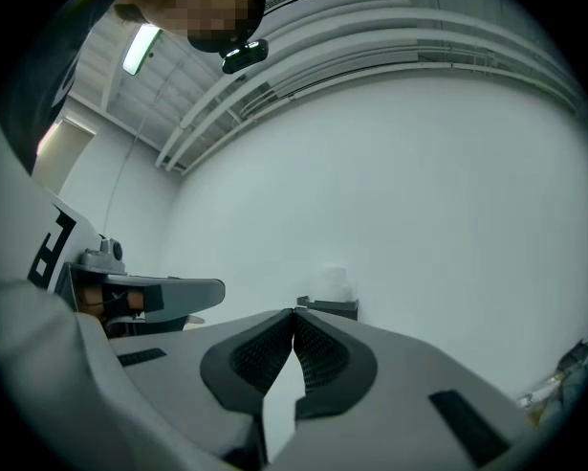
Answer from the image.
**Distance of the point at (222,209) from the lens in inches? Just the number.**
37.2

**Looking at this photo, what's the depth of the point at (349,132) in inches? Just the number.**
24.1

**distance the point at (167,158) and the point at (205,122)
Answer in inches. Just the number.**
47.2

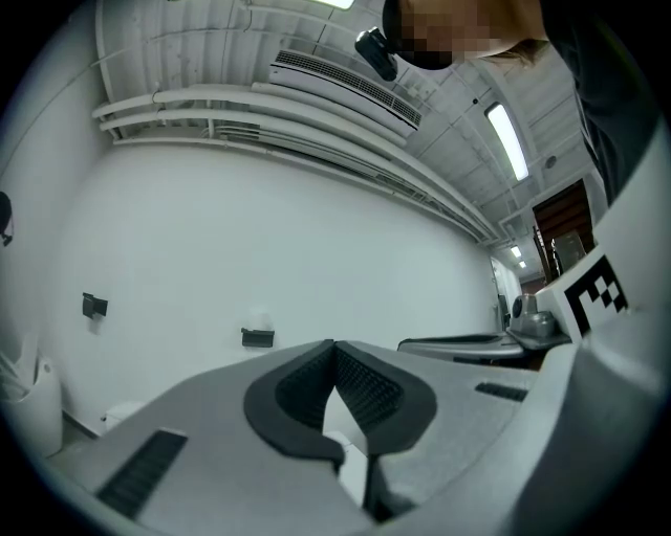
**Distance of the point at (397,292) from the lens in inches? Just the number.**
50.3

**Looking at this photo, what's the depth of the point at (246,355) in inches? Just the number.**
29.4

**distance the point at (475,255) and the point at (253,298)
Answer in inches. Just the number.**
129.4

